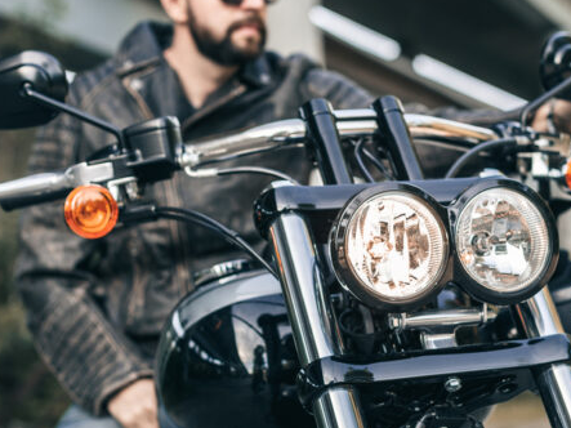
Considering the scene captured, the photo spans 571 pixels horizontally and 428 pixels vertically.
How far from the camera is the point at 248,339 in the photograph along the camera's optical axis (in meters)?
1.27

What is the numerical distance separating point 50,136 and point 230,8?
619mm

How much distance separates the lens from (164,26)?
2.63 m

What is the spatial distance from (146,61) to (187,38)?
24cm

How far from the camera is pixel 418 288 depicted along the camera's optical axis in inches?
38.2

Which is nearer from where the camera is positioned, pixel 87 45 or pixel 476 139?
pixel 476 139

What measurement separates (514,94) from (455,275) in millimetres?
19183

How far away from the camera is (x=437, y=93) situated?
19.2 meters

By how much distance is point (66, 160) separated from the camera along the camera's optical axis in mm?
2186

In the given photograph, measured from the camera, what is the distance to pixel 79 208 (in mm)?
1279

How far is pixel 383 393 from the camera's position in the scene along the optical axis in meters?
1.06

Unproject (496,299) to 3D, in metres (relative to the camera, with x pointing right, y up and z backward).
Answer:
(0.27, -0.11, -0.99)

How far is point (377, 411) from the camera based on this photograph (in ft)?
3.73

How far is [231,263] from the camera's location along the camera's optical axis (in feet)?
4.58

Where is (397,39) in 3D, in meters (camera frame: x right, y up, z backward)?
(2.37, 3.69, -16.18)

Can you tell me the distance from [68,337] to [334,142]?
101cm

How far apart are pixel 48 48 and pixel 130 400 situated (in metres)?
5.42

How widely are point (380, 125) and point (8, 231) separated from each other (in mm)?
4974

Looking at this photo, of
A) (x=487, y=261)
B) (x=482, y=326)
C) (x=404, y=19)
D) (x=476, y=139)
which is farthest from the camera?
(x=404, y=19)

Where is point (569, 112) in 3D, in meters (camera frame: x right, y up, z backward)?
(0.61, 0.22, -1.64)

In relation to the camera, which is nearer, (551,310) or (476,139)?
(551,310)

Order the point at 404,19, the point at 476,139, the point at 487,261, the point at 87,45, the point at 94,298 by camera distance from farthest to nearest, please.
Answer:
1. the point at 404,19
2. the point at 87,45
3. the point at 94,298
4. the point at 476,139
5. the point at 487,261
